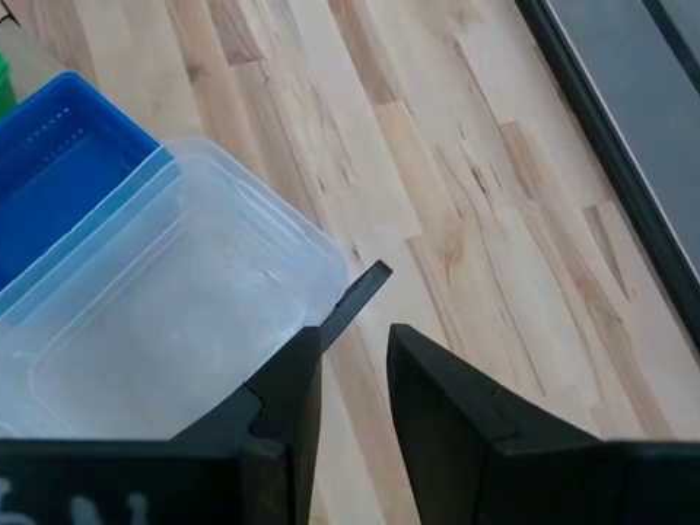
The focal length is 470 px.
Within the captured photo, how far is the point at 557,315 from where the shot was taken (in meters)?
0.485

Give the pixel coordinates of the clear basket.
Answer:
(161, 336)

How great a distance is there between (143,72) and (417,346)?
487 millimetres

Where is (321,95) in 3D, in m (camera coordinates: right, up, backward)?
(-0.031, 0.178, -0.505)

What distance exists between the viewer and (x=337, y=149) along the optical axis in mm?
490

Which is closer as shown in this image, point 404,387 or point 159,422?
point 404,387

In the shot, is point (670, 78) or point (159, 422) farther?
point (670, 78)

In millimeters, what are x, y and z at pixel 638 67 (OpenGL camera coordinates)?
(1086, 738, -1888)

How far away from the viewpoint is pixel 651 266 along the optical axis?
522 millimetres

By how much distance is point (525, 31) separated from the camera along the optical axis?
0.586 m

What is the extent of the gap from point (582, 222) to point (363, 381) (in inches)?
11.52

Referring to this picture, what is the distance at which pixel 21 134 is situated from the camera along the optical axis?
0.325m

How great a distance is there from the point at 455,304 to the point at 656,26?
2097 mm

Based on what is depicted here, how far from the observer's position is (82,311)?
31.2 cm

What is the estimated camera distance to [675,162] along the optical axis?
180.2 centimetres

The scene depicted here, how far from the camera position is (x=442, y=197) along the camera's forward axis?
0.498m

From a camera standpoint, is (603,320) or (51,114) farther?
(603,320)

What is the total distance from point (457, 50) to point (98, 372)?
1.647 ft
